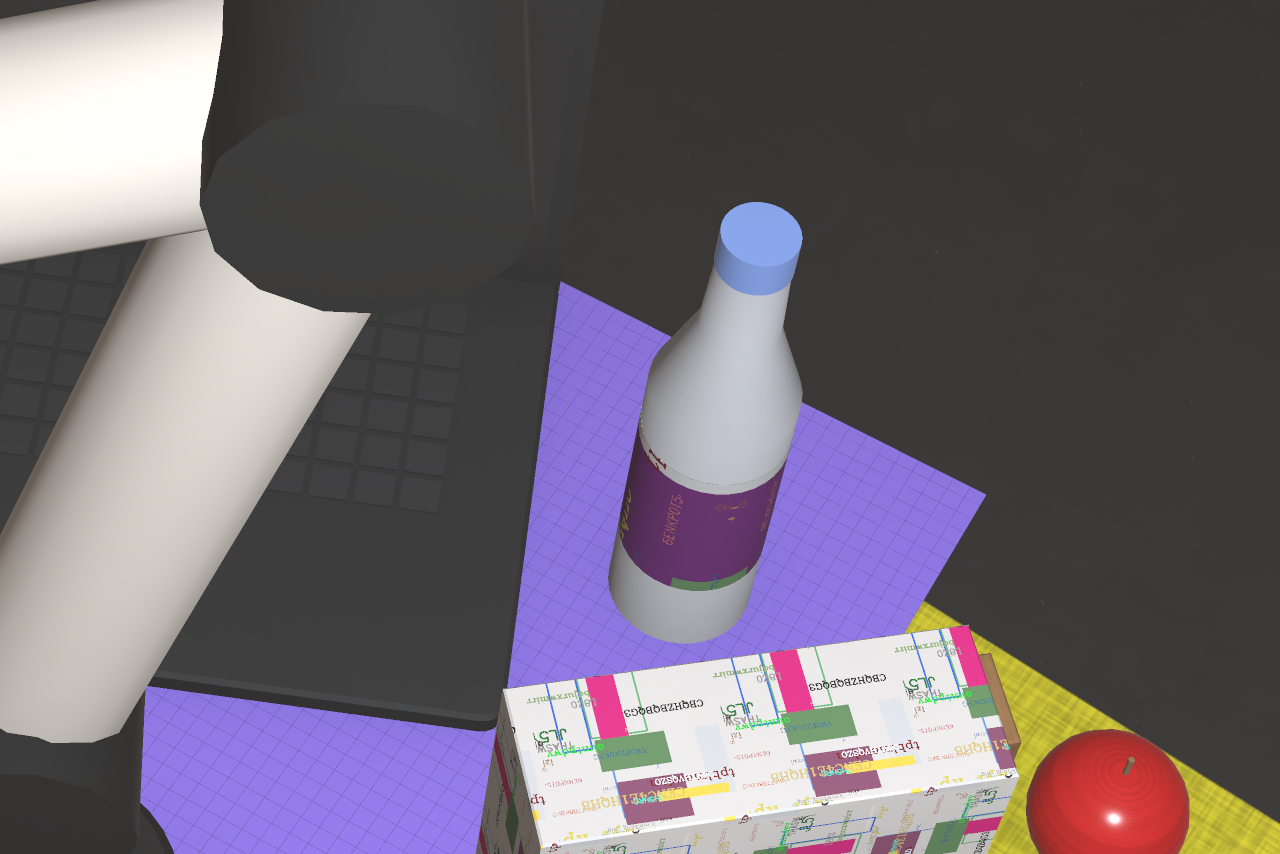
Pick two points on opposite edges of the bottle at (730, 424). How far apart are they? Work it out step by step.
Physical size ~ 5.9 cm
Edge pixels: (642, 403), (791, 440)
Size in the image = sqrt((791 - 642)**2 + (440 - 403)**2) = 154 px
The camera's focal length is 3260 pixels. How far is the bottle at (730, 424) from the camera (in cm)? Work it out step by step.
Distance = focal length * physical size / size in the image = 3260 * 5.9 / 154 = 124.9 cm
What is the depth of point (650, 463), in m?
1.267
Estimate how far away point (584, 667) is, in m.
1.335
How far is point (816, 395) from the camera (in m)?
2.237
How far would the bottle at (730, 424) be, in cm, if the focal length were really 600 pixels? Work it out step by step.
Distance = focal length * physical size / size in the image = 600 * 5.9 / 154 = 23.0 cm
